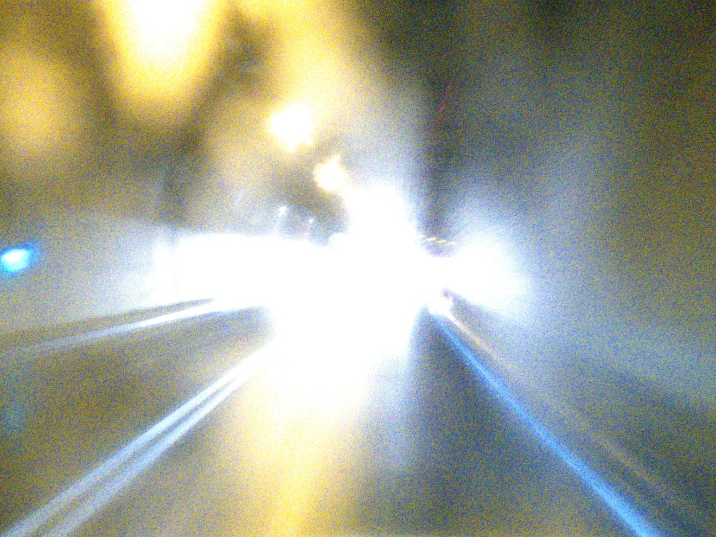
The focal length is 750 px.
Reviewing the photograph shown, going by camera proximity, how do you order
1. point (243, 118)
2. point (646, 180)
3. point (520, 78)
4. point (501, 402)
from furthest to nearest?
point (243, 118), point (520, 78), point (646, 180), point (501, 402)

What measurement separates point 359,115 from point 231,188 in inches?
535

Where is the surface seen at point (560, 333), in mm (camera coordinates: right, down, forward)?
(3514, 1076, 12858)

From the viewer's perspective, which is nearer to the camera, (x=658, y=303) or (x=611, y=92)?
(x=658, y=303)

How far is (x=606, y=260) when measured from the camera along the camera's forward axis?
10829 millimetres

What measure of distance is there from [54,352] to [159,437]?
23.2ft

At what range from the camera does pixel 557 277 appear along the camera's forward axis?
45.7 ft

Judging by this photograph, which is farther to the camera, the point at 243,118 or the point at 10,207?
the point at 243,118

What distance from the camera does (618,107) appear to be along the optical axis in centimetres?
969

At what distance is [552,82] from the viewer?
12.5 m

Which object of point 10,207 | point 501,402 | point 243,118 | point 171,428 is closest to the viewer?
point 171,428

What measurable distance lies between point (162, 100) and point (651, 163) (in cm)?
1117

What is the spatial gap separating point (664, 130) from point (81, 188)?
13.6 meters

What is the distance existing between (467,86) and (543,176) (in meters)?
2.44

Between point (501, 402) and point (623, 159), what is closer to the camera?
point (501, 402)

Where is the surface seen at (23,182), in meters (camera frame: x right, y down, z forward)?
(-6.63, -1.63, 15.07)

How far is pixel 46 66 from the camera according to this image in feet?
43.3

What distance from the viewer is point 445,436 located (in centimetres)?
686

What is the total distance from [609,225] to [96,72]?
964 centimetres

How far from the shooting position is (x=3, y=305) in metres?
14.1

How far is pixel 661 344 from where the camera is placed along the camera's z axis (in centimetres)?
849

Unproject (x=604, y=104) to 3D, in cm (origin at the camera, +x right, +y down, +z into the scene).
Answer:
(343, -218, 1032)

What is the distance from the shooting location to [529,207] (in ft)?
53.7
